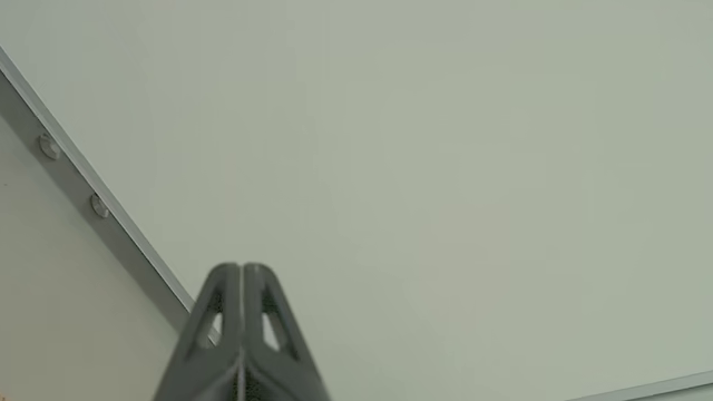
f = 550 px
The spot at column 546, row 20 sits 57 centimeters from the camera.
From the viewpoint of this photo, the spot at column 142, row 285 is 78 centimeters away.
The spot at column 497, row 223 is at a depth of 69 centimeters.
